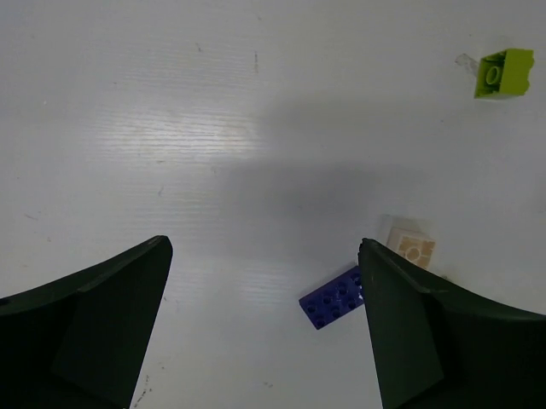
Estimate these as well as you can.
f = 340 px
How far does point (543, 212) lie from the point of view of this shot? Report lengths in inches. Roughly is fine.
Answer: 12 in
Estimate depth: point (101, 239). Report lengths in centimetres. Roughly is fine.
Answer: 29 cm
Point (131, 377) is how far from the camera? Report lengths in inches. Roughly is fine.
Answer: 5 in
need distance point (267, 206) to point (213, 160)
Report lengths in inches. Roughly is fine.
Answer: 2 in
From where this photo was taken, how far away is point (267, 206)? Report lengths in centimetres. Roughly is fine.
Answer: 29 cm
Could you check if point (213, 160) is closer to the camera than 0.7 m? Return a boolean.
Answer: true
